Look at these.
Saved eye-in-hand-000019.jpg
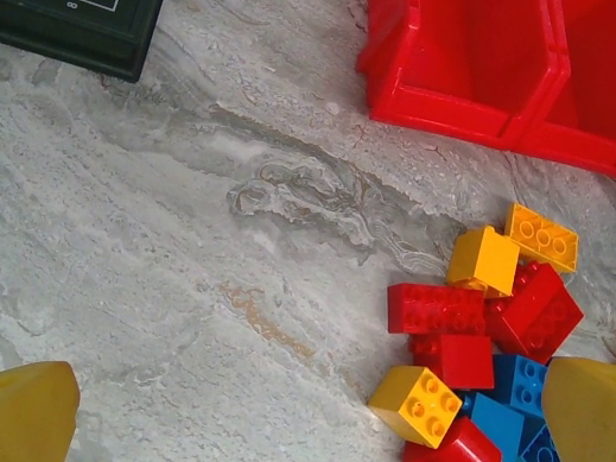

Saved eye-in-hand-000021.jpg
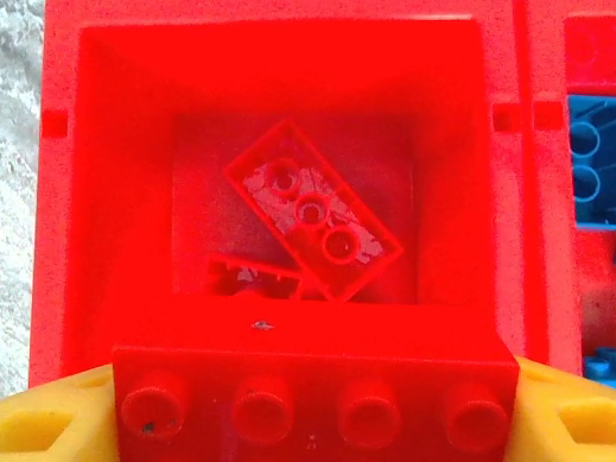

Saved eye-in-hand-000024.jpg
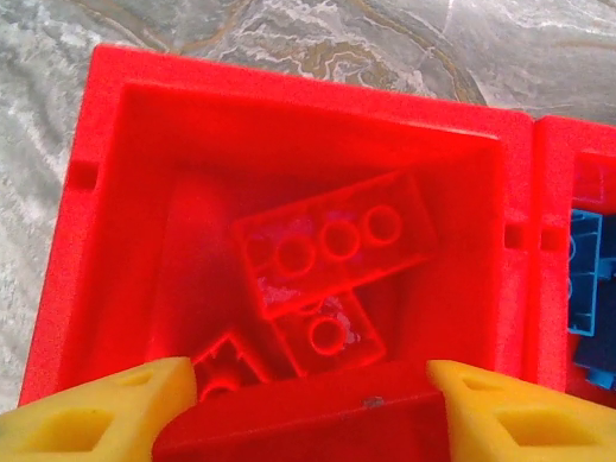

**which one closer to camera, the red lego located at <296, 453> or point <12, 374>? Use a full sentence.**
Of the two, the red lego located at <296, 453> and point <12, 374>, the one nearest the camera is the red lego located at <296, 453>.

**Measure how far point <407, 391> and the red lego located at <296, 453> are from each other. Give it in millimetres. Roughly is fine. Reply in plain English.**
Straight-line distance, point <407, 391> to the red lego located at <296, 453>: 22 mm.

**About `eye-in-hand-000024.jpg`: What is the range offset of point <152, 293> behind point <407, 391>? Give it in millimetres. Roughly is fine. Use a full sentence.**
The range offset of point <152, 293> beyond point <407, 391> is 93 mm.

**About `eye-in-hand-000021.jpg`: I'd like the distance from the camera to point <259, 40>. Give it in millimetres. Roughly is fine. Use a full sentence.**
The depth of point <259, 40> is 124 mm.

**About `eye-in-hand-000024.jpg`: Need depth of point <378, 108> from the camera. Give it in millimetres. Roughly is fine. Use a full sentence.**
From where the picture was taken, point <378, 108> is about 123 mm away.

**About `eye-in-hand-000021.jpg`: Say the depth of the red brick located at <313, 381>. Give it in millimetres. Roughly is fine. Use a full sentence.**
The red brick located at <313, 381> sits 62 mm from the camera.

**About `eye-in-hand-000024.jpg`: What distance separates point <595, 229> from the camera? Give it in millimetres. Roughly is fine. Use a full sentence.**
From the lens, point <595, 229> is about 187 mm away.

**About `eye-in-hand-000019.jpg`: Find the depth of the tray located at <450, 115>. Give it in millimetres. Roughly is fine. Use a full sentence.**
In camera coordinates, the tray located at <450, 115> has a depth of 327 mm.

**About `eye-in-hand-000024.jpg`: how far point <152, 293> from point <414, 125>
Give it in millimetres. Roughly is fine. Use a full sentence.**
Point <152, 293> and point <414, 125> are 113 mm apart.

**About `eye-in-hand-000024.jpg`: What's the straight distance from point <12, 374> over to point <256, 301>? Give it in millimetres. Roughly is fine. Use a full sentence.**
A straight line from point <12, 374> to point <256, 301> would be 101 mm long.

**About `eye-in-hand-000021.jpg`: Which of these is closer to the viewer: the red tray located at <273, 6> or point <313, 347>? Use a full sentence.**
Looking at the red tray located at <273, 6> and point <313, 347>, the camera sits closer to point <313, 347>.

